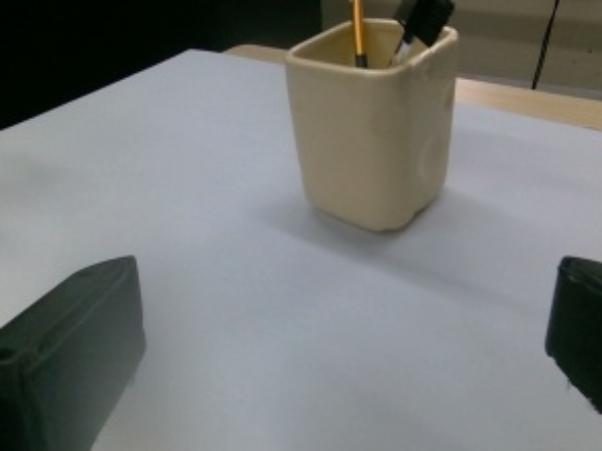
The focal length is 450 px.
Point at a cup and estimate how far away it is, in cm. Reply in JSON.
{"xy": [370, 113], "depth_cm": 23.4}
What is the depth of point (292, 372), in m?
0.225
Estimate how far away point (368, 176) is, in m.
0.259
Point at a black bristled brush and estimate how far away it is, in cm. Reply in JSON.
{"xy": [421, 27], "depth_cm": 21.9}
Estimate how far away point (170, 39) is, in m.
1.057
